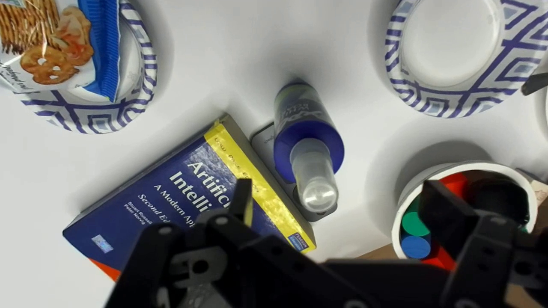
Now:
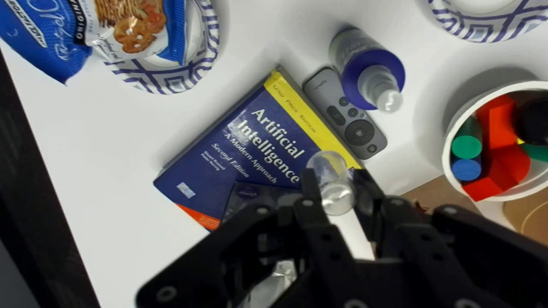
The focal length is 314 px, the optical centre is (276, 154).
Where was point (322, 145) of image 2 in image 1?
[265, 207]
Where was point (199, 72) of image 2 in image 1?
[129, 113]
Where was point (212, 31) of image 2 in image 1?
[148, 71]
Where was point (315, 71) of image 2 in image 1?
[265, 124]
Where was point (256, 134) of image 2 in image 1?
[191, 188]
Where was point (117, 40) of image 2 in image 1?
[26, 69]
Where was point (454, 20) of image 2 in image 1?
[411, 92]
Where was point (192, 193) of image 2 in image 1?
[110, 248]
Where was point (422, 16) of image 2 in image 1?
[379, 80]
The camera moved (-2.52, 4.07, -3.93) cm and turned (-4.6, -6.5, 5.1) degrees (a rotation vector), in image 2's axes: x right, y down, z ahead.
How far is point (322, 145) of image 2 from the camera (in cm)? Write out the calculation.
Match in image 1: (265, 207)
Lens distortion: small
Corrected for the turn = (265, 207) rotated by (4.6, 6.5, -5.1) degrees = (304, 181)
Parallax in y = 181 − 145 = 36 px
Pixels from centre = 181 − 154 = 27 px
Depth = (focal length × move down − pixels from centre × move ahead) ÷ parallax = (314 × 4.07 − 27 × (-3.93)) ÷ 36 = (1277.98 − (-106.11)) ÷ 36 = 1384.09 ÷ 36 = 38.4 cm
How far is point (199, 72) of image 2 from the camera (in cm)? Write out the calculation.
Match in image 1: (129, 113)
Lens distortion: small
Corrected for the turn = (129, 113) rotated by (4.6, 6.5, -5.1) degrees = (165, 101)
Parallax in x = 165 − 199 = -34 px
Pixels from centre = 165 − 276 = -111 px
Depth = (focal length × move right − pixels from centre × move ahead) ÷ parallax = (314 × (-2.52) − (-111) × (-3.93)) ÷ (-34) = (-791.28 − 436.23) ÷ (-34) = -1227.51 ÷ (-34) = 36.1 cm
